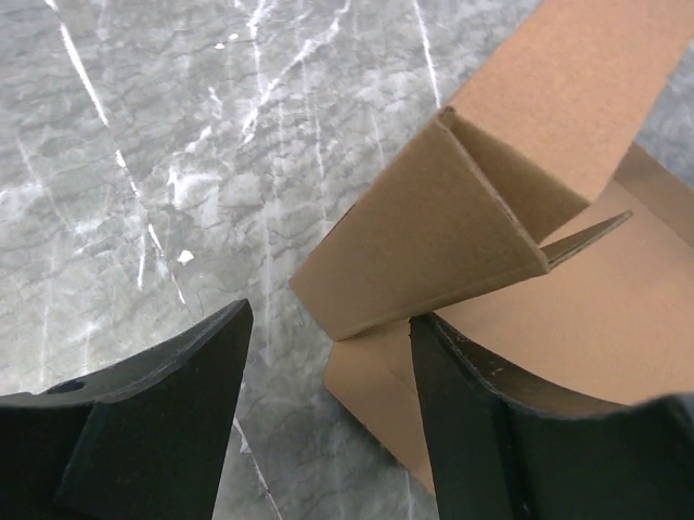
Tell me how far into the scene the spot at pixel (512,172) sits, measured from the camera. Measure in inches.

3.3 in.

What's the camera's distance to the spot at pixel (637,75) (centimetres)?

9.2 cm.

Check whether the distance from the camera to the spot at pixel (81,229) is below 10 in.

Yes.

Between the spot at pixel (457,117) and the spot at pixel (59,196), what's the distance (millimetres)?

178 mm.

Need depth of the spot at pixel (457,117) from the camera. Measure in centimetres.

8.2 cm.

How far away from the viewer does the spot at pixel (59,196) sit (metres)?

0.183 m.

